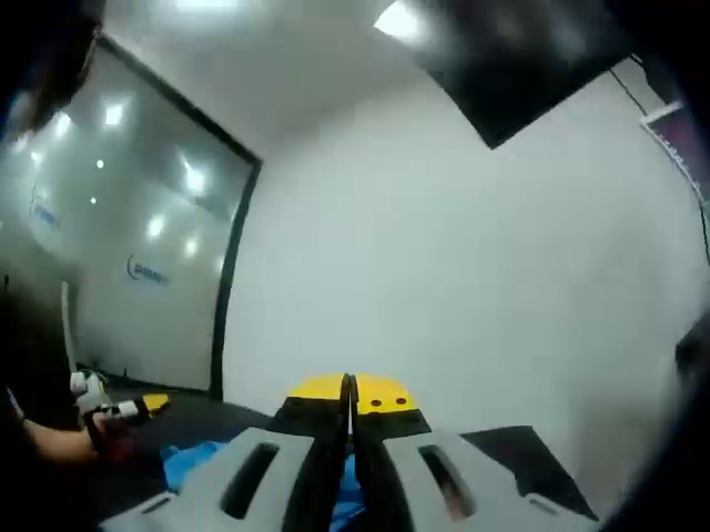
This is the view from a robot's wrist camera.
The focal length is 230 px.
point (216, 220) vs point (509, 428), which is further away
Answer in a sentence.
When point (216, 220) and point (509, 428) are compared by camera distance, the farther is point (216, 220).
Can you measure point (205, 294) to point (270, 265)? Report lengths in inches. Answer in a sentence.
The segment joining point (205, 294) and point (270, 265) has a length of 16.2 in.
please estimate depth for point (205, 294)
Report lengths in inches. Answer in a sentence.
In camera coordinates, point (205, 294) has a depth of 40.6 in.
